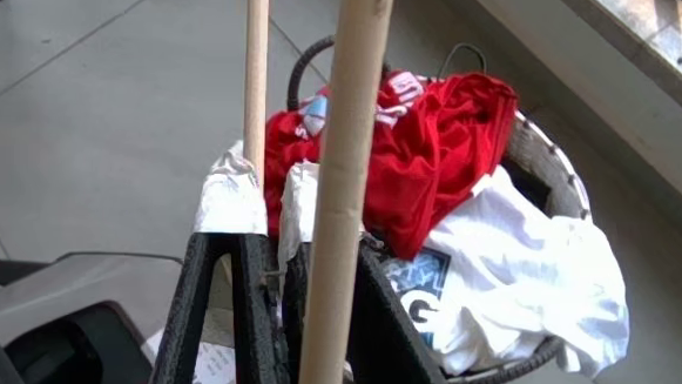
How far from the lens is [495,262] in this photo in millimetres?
790

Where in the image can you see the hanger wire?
(299,76)

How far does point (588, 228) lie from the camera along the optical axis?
800 millimetres

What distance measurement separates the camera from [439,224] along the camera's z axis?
0.814m

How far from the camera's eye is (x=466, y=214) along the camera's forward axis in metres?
0.827

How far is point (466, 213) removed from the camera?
827 millimetres

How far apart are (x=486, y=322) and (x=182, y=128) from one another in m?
0.694

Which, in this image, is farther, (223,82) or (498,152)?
(223,82)

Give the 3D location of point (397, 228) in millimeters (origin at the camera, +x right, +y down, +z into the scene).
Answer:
(52, 35, 766)

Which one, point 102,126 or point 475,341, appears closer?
point 475,341

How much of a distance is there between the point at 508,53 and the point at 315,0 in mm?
336

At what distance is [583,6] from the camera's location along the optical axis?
1.011 meters

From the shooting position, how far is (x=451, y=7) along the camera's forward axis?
1314 mm

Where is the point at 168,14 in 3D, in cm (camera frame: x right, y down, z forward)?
(-31.1, -32.0, 135.6)

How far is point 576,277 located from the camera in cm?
77.2

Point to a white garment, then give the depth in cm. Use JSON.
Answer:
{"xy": [531, 284], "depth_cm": 77.3}

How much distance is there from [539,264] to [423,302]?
0.115 metres

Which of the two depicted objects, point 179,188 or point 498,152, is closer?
point 498,152

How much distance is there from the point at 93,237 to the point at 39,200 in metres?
0.123
